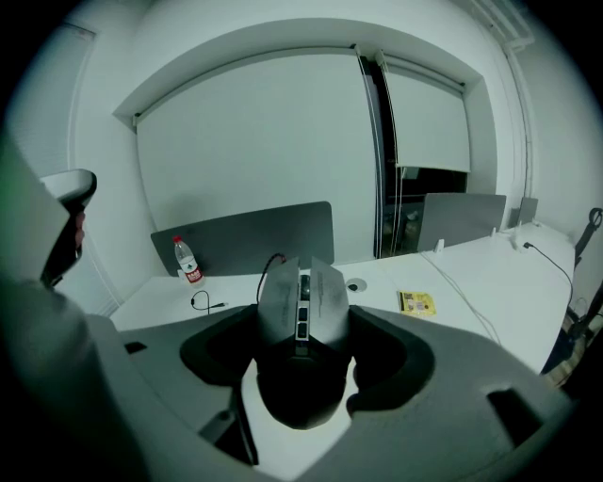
Question: Hey, which is nearer the camera, the point at 326,297 or the point at 268,138? Use a full sentence.
Answer: The nearer to the camera, of the point at 326,297 and the point at 268,138, is the point at 326,297.

Question: What's the as-the-crow-flies distance from the point at 355,199 to the mouse @ 300,302? Use a full sentence.
Answer: The estimated distance from the mouse @ 300,302 to the point at 355,199 is 22.8 inches.

Question: Give the 3D distance separating the point at 334,184 and the point at 268,138. Use a full sentence.
Answer: The point at 334,184 and the point at 268,138 are 13.0 inches apart.

